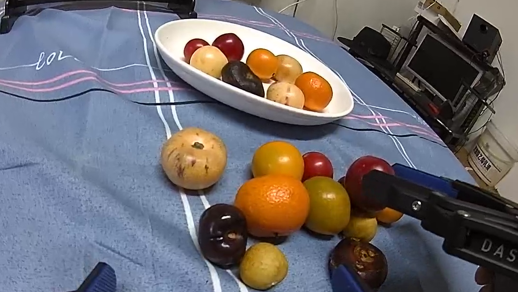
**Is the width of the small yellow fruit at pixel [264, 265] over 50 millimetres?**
No.

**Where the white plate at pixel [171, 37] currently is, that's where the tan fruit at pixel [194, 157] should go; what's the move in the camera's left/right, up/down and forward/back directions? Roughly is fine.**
Left 47 millimetres, up 166 millimetres, forward 143 millimetres.

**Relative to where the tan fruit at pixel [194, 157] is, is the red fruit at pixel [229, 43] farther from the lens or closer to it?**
Farther.

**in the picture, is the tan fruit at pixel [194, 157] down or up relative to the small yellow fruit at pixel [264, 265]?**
Up.

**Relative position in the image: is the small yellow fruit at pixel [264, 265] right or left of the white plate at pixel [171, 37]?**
Right.

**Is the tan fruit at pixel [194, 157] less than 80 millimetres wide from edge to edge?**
Yes.

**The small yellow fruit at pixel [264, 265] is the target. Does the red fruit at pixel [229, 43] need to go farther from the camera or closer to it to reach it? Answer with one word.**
Closer.

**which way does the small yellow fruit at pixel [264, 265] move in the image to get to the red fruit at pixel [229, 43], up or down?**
Up.

